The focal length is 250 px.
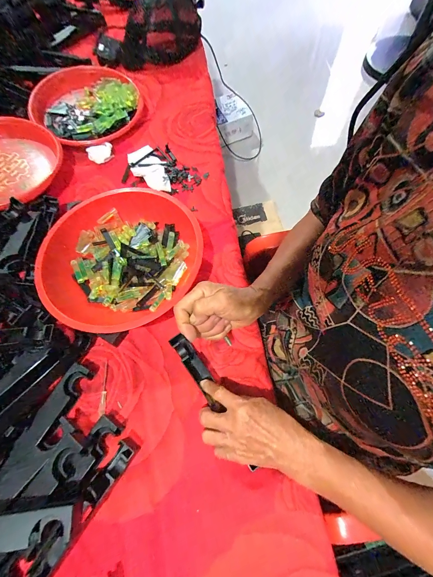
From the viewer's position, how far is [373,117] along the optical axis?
233mm

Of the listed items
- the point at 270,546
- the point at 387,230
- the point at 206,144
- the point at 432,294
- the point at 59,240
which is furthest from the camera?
the point at 206,144

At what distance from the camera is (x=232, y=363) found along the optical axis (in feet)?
1.246

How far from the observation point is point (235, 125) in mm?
1258

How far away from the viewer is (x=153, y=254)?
437 mm

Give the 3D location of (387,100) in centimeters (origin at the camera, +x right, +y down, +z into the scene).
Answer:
(14.9, -16.4, 22.2)

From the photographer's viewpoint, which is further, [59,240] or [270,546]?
[59,240]

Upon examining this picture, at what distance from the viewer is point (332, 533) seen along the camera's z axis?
313 millimetres

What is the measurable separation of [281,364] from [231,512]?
19.1 centimetres

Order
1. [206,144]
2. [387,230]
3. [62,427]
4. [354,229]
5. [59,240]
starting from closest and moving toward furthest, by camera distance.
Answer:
[387,230]
[354,229]
[62,427]
[59,240]
[206,144]

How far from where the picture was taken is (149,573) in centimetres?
28.7

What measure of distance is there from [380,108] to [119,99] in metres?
0.624

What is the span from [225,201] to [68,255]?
0.309 meters

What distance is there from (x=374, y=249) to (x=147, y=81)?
2.560 feet

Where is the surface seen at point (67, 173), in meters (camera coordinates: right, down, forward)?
(-0.333, -0.258, 0.568)

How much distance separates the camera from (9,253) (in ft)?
1.395

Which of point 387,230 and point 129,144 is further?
point 129,144

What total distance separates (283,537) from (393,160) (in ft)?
1.321

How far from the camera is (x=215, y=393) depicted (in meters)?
0.322

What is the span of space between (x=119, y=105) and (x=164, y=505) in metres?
0.788

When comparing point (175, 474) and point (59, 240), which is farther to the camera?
point (59, 240)

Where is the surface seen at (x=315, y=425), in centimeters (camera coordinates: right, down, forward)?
(13.7, 18.9, 35.0)

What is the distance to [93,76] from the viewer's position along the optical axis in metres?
0.657
